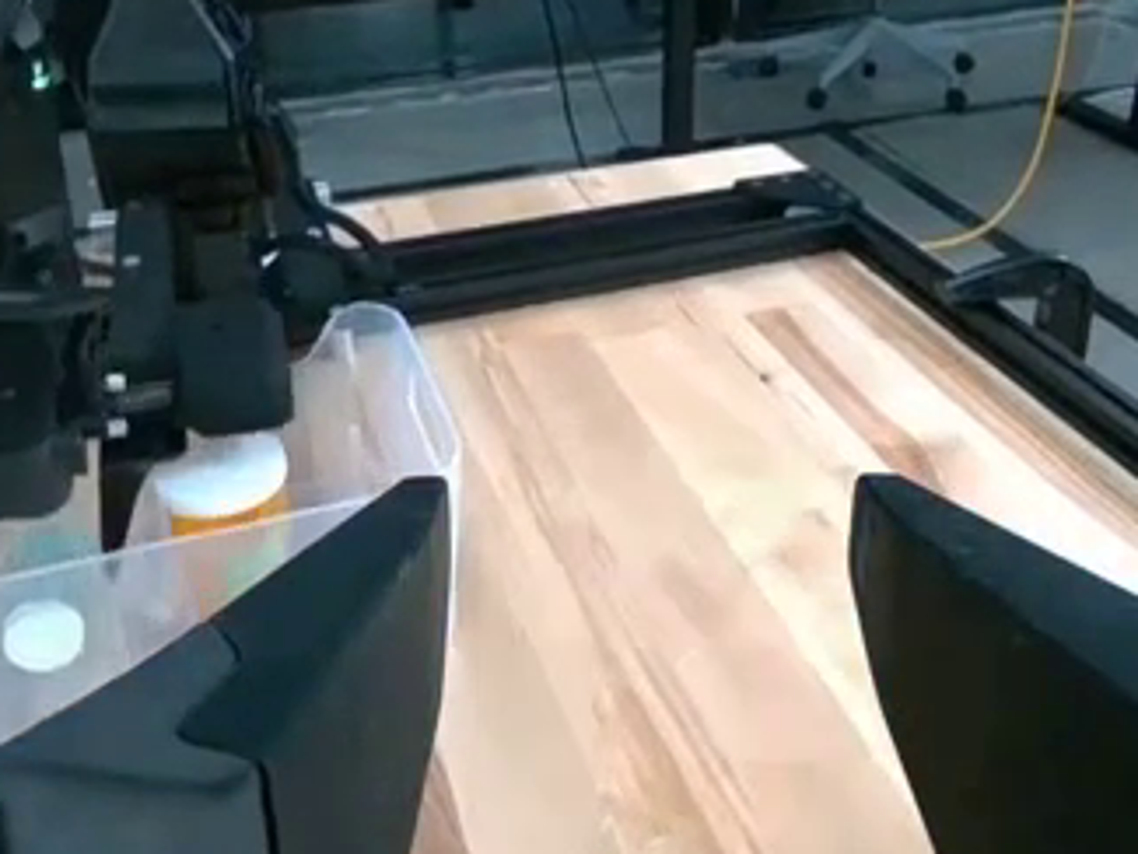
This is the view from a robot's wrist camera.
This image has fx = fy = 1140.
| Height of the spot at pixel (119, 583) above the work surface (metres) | 0.067 |
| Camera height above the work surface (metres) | 0.305 |
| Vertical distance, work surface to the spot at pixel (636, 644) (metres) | 0.000 |
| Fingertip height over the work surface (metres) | 0.234 |
